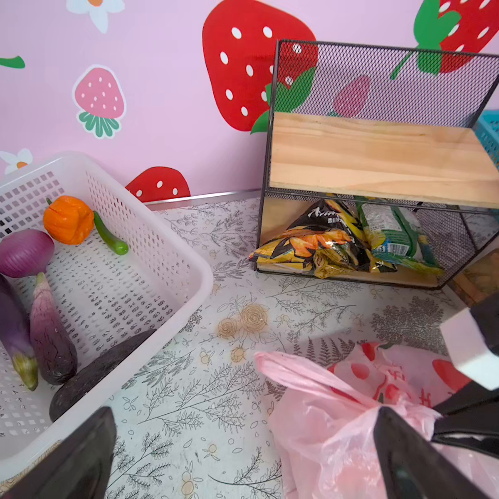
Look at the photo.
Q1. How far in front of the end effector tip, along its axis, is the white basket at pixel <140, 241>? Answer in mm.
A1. 324

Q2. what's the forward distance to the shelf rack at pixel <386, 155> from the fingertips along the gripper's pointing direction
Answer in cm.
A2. 31.6

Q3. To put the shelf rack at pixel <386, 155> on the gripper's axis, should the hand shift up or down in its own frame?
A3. up

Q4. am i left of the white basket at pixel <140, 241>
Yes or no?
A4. No.

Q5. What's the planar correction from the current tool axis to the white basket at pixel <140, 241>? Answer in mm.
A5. left by 153, down by 73

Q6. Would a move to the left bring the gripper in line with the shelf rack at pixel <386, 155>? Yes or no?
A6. No.

